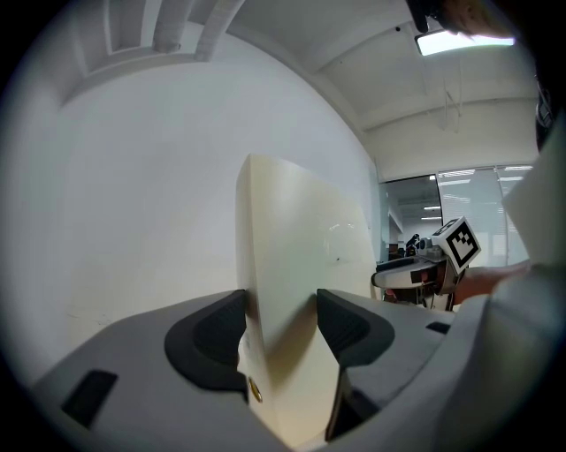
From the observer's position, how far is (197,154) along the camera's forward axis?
375mm

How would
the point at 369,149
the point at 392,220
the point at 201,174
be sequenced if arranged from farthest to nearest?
the point at 392,220 → the point at 369,149 → the point at 201,174

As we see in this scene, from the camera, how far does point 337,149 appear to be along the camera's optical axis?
39.19 inches

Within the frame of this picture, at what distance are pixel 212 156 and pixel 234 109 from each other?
0.268 m

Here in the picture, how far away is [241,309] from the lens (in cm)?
8.7

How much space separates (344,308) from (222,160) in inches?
20.92

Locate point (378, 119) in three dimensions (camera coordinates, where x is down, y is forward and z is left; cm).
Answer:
(-198.1, 177.0, -175.3)

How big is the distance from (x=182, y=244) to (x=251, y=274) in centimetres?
38.7

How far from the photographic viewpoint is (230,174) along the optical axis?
0.451m

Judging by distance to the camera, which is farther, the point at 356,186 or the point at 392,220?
the point at 392,220

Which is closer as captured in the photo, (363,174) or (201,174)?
(201,174)

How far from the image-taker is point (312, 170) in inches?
29.80

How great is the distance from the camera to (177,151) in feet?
1.090

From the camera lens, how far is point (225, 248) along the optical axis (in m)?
0.440

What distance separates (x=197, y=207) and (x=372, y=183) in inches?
81.67

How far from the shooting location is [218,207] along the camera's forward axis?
0.427m

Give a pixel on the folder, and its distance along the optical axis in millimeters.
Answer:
(301, 238), 111 millimeters

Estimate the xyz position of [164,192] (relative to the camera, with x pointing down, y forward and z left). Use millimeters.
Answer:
(-103, 318, 357)
